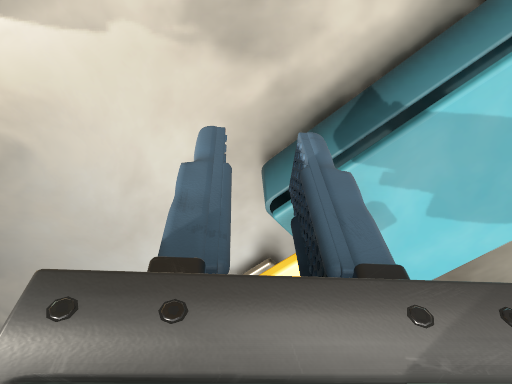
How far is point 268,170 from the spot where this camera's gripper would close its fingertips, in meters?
0.109

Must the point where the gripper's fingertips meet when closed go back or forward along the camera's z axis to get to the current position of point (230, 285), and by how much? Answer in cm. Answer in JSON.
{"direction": "back", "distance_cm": 8.7}

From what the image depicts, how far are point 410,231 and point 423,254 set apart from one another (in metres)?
0.027

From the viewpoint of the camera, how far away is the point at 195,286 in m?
0.065

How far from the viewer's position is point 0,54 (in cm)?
22.4

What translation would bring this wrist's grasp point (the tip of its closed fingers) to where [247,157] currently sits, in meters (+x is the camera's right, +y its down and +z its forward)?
(-0.008, -0.012, 0.122)

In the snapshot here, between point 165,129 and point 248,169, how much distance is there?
0.069 m

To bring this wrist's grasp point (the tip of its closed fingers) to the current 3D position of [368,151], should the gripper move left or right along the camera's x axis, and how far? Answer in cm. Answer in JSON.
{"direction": "right", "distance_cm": 6.3}

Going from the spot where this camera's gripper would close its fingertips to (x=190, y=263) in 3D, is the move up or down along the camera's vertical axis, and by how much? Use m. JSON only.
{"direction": "down", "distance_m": 0.030}

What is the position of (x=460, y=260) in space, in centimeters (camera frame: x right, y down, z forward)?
(14.8, 4.9, 26.0)

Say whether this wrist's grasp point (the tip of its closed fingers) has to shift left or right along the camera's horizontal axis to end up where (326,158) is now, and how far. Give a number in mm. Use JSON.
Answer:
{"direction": "right", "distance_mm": 24}

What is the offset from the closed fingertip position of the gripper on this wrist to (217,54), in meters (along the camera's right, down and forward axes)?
(-0.026, -0.074, 0.078)

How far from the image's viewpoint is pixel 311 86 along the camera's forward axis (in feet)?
0.805

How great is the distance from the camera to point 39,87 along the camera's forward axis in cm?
23.7

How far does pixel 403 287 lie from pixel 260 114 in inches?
7.94

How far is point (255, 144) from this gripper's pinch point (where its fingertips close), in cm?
11.8

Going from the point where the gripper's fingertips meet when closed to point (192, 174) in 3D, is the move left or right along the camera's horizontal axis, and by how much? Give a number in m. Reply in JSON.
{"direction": "left", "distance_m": 0.021}

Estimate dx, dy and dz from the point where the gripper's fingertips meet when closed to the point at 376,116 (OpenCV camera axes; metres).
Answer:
(0.070, -0.031, 0.062)

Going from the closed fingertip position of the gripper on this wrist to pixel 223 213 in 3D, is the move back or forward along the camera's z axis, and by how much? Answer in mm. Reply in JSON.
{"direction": "back", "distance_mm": 54}

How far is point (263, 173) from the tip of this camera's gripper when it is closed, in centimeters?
11.4
